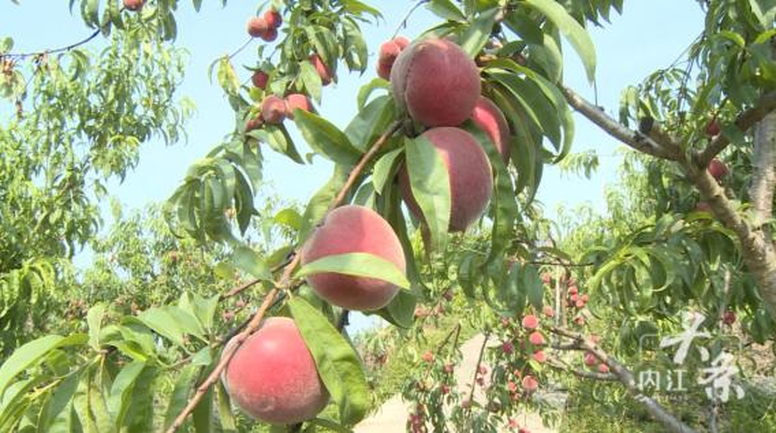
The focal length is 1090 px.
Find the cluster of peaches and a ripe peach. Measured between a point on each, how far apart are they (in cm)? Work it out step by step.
Cluster of peaches: pixel (358, 228), depth ≈ 76.0 cm
Ripe peach: pixel (276, 374), depth ≈ 72.5 cm
Difference in the image plane ≈ 11.1 cm
Depth difference = 76.0 − 72.5 = 3.5 cm
Total distance = √(difference in the image plane² + depth difference²) = √(11.1² + 3.5²) = 11.6 cm
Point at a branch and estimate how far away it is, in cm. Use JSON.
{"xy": [276, 288], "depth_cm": 74.3}
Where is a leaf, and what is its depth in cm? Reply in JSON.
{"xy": [334, 361], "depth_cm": 71.9}
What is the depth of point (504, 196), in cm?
85.3
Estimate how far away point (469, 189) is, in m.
0.795
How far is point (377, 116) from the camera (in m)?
0.842
